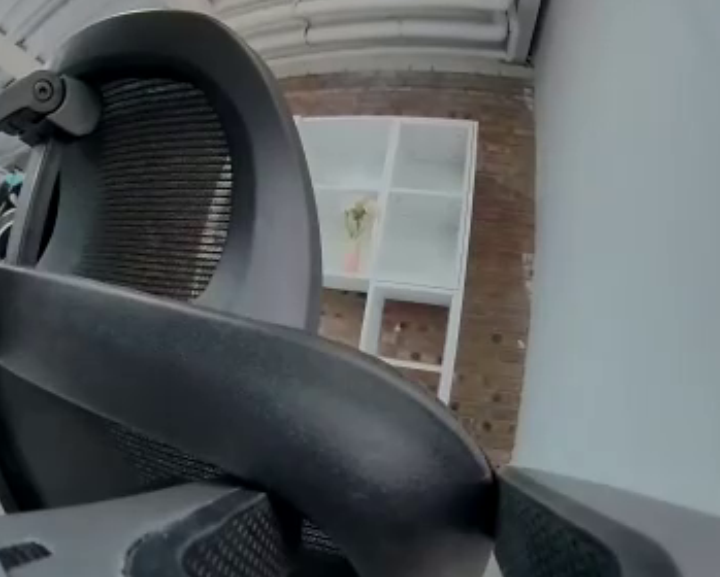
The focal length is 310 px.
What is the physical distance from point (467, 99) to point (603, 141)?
959 mm

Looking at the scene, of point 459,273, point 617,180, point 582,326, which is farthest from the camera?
point 459,273

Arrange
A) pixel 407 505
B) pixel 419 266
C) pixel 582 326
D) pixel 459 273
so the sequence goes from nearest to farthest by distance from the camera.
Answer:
pixel 407 505, pixel 582 326, pixel 459 273, pixel 419 266

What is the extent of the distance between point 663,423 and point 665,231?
34.1 cm

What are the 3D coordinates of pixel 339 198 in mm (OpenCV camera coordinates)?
(-81, -343, 1181)

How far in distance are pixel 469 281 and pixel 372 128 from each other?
0.739m

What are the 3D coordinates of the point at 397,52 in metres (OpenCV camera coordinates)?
(0.169, -1.230, 1.422)

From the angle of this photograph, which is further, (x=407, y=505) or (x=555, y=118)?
(x=555, y=118)

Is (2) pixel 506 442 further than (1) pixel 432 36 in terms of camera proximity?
No

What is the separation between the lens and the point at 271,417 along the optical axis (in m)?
0.084

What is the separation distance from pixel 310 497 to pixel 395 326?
119.6cm

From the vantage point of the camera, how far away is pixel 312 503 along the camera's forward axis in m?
0.083

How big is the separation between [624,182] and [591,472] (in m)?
0.675

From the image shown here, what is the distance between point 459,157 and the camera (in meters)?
1.228

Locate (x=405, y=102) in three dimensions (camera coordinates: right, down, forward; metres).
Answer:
(0.221, -0.979, 1.505)

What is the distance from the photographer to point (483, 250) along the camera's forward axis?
1257 mm

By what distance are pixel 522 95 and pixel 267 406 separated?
6.121ft

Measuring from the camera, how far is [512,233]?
1241mm

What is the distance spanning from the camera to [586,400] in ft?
2.011

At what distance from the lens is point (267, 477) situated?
83mm

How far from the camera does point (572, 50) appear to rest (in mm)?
841

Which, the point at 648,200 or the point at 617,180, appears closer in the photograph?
the point at 648,200

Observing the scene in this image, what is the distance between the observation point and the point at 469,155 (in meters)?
1.063
